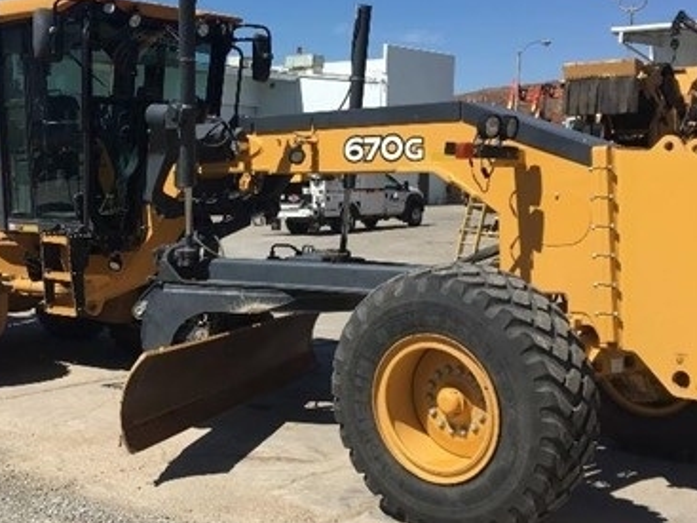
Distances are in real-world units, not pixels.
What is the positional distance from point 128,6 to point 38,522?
4083 millimetres

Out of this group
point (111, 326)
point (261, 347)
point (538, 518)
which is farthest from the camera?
point (111, 326)

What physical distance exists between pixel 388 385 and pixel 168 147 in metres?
3.23

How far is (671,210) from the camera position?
5024 mm

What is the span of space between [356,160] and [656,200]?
6.04 feet

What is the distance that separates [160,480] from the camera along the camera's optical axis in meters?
5.87

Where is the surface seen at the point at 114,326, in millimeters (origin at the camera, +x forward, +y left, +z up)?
(9382, 2057, -569)

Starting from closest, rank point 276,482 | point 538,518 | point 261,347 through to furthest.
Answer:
point 538,518, point 276,482, point 261,347

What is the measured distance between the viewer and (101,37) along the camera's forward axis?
7684 mm

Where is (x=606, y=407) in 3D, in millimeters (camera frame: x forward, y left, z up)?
(6587, -1547, -878)

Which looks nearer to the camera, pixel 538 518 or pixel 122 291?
pixel 538 518

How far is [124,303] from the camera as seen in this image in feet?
27.4

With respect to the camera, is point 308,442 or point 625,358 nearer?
point 625,358

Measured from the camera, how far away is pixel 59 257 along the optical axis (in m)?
8.23

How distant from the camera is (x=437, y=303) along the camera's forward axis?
16.6 feet

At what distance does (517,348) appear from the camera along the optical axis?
4782mm

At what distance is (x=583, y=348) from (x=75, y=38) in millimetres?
4470

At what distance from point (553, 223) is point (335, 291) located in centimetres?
144

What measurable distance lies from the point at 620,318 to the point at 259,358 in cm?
295

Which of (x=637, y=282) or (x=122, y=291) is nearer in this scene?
(x=637, y=282)

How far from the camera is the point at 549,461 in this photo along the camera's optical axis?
4.71 metres

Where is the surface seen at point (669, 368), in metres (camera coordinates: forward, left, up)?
(5.04, -1.47, -0.49)

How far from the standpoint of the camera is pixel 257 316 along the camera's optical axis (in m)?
7.05
